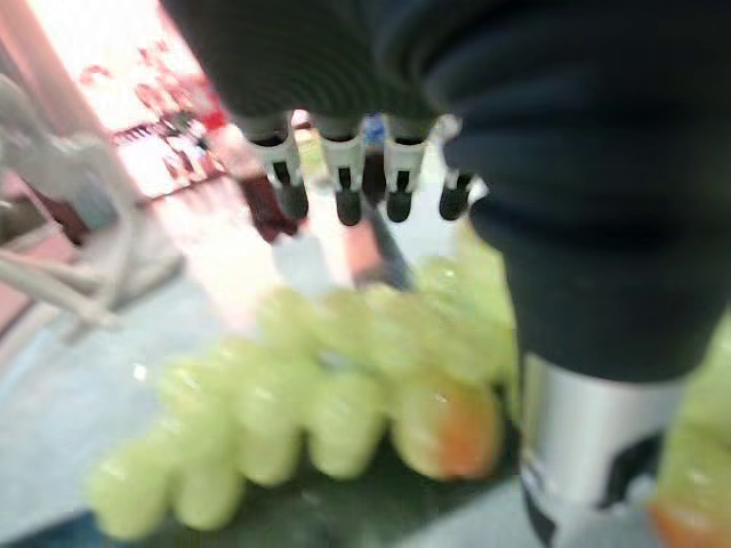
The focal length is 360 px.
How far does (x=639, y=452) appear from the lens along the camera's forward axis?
5.5 cm

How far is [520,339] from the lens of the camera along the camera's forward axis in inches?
2.41

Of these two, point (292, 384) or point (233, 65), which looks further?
point (292, 384)

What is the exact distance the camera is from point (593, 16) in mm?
38

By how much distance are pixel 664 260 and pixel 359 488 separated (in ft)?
0.335

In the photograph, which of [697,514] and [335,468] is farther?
[335,468]

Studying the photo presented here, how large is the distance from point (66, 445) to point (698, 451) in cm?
27.3

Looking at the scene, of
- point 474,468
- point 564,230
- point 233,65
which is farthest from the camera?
point 474,468

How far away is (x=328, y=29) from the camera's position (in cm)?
6.3

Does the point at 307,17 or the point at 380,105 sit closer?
the point at 307,17

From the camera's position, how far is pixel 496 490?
0.336ft

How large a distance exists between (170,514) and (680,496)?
143mm

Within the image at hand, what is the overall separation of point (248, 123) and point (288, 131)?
0.024 m

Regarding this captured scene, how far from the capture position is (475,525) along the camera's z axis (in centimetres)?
9.7

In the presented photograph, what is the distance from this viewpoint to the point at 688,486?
0.263 ft

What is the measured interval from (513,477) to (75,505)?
0.644 feet

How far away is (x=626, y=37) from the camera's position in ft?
0.122

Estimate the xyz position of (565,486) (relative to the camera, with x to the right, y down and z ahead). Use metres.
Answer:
(0.033, 0.033, 0.062)

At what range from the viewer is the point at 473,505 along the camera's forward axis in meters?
0.101

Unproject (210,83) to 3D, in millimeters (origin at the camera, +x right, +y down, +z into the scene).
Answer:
(-37, -48, 80)

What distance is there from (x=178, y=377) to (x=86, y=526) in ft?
0.226

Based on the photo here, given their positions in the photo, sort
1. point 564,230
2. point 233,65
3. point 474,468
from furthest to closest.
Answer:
1. point 474,468
2. point 233,65
3. point 564,230

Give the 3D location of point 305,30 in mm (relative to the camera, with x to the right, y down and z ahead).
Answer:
(-12, -49, 64)
